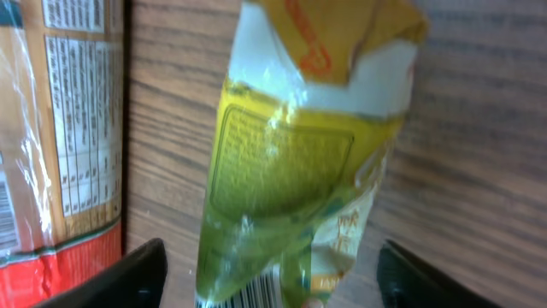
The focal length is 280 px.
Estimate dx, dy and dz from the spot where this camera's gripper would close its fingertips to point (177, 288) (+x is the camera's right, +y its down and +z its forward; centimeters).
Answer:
(-6.1, 5.4, 8.7)

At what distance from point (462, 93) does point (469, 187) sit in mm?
36

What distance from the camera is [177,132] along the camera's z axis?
0.135 m

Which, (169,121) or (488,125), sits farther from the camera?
(169,121)

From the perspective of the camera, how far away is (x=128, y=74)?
0.430 feet

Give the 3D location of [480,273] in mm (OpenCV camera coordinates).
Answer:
(88, 51, 115)

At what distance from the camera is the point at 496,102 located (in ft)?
0.301

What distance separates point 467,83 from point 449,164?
0.098 ft

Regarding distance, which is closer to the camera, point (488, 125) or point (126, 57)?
point (488, 125)

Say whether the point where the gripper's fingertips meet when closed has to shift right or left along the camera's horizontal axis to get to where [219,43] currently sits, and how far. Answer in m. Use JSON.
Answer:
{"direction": "left", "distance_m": 0.021}

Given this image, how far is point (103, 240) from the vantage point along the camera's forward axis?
0.499ft

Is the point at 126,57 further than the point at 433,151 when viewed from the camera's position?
Yes

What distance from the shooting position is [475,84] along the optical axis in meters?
0.092

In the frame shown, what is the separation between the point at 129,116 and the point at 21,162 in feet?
0.154

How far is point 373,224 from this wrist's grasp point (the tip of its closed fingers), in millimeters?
53

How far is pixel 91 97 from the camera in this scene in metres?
0.113

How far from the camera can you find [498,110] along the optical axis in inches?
3.64

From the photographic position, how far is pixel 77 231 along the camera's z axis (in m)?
0.136

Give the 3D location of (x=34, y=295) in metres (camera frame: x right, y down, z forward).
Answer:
(-0.117, 0.070, 0.136)

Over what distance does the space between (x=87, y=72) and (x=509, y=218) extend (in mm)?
172

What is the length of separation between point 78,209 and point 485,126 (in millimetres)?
174

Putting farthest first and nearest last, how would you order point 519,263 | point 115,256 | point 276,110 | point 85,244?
1. point 115,256
2. point 85,244
3. point 519,263
4. point 276,110

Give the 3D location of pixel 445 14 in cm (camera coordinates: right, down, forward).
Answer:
(5.5, -4.4, 8.7)

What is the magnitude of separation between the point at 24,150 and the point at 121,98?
4.3 centimetres

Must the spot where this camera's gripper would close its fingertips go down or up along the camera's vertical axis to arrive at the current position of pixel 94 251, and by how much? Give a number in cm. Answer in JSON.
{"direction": "down", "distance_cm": 1.8}

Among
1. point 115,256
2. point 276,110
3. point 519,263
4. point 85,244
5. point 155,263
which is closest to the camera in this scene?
point 276,110

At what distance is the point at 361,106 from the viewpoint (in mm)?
64
